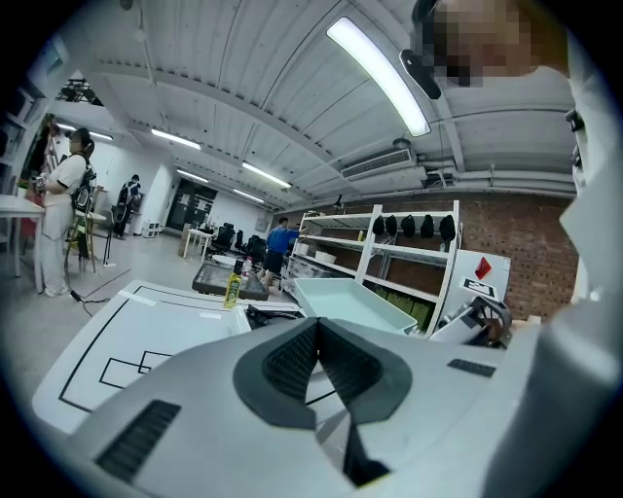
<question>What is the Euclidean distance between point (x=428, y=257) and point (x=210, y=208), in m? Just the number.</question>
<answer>6.42</answer>
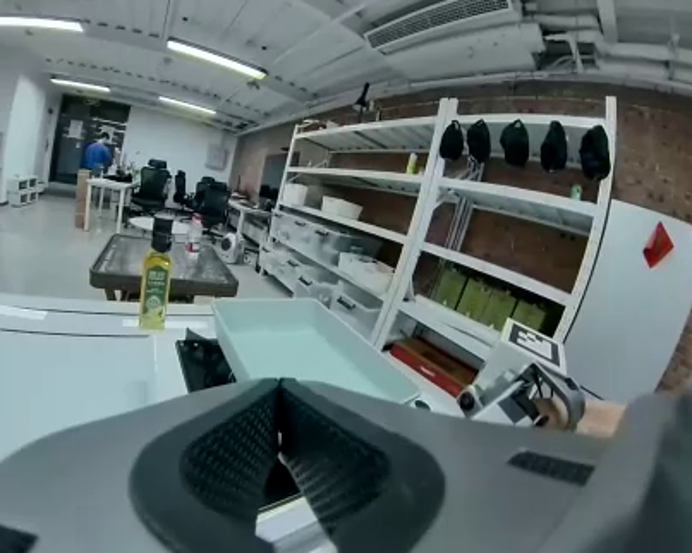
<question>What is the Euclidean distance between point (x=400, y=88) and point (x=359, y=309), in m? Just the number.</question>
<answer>2.37</answer>
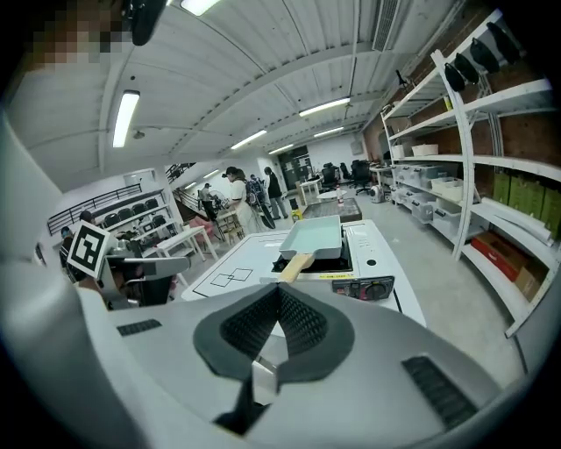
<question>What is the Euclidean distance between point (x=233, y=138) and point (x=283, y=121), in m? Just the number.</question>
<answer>1.70</answer>
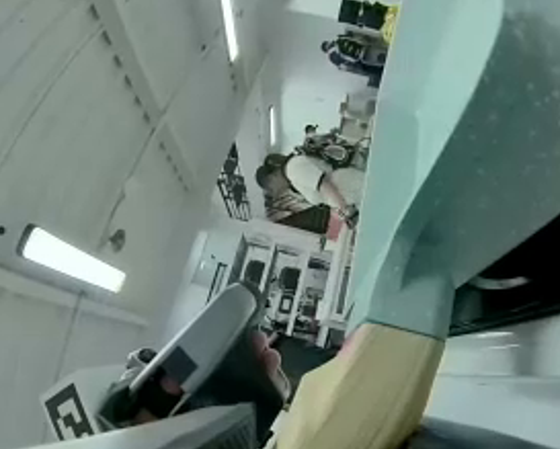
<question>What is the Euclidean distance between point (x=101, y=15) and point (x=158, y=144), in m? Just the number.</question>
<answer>1.59</answer>
